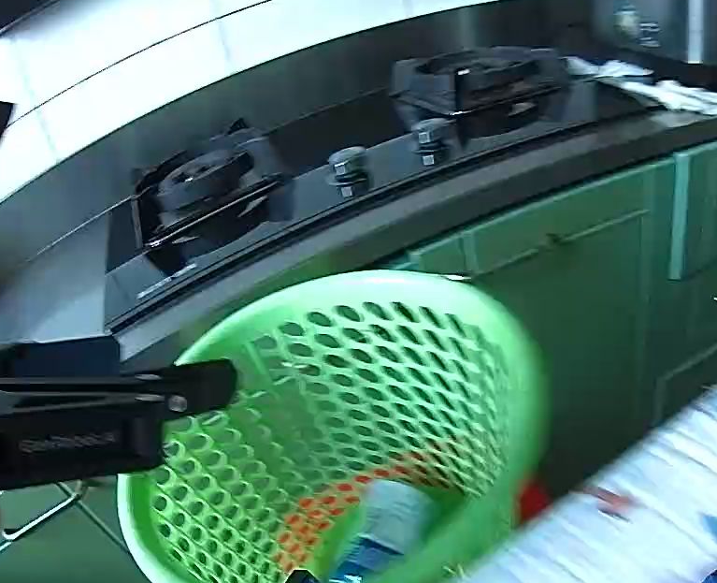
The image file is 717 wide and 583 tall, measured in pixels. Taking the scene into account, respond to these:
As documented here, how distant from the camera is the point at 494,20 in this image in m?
1.03

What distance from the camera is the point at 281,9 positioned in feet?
2.98

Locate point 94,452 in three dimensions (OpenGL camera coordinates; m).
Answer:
(-0.073, -0.038, -0.140)

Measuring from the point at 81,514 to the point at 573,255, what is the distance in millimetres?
649

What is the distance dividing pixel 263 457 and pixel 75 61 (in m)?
0.76

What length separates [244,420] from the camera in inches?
17.61

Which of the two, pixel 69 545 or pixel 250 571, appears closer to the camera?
pixel 250 571

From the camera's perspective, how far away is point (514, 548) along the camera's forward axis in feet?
0.77

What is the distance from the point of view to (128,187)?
93.0 centimetres

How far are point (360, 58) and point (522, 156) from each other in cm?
48.2

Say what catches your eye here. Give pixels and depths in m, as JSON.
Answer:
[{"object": "can", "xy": [393, 521], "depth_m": 0.447}, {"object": "basket", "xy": [360, 361], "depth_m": 0.463}]

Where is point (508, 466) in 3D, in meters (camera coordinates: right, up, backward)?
(0.070, -0.082, -0.257)

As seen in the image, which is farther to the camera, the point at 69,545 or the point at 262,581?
the point at 69,545

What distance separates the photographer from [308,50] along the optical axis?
3.110ft

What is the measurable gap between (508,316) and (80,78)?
84.6 centimetres

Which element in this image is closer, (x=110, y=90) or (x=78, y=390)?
(x=78, y=390)

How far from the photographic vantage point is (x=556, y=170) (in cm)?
60.5

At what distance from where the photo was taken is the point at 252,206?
702mm
